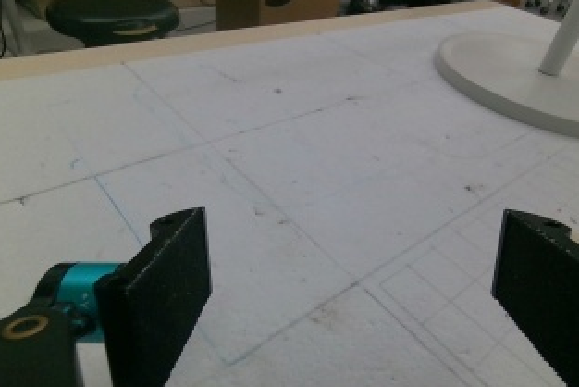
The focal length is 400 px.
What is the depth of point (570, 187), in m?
0.251
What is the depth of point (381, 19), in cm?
47.8
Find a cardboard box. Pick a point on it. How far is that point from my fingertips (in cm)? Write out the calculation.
Where the fingertips would meet: at (347, 239), depth: about 11.4 cm
Cardboard box: at (296, 10), depth: about 173.8 cm
Forward = object depth - fingertip depth = 173.8 - 11.4 = 162.4 cm
Right of the fingertips: about -7.9 cm
Down from the fingertips: about -88.8 cm
Distance = sqrt(forward^2 + right^2 + down^2) = sqrt(162.4^2 + (-7.9)^2 + (-88.8)^2) = 185.3 cm
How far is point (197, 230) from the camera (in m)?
0.096
